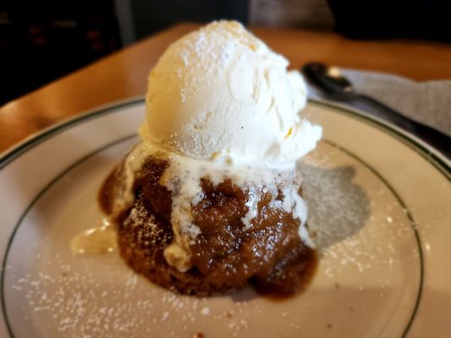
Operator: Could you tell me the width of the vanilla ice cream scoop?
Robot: 7.4 cm.
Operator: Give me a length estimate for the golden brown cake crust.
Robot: 9.3 cm.
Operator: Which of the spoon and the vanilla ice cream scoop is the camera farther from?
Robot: The spoon.
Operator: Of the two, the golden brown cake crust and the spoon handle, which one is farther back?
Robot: The spoon handle.
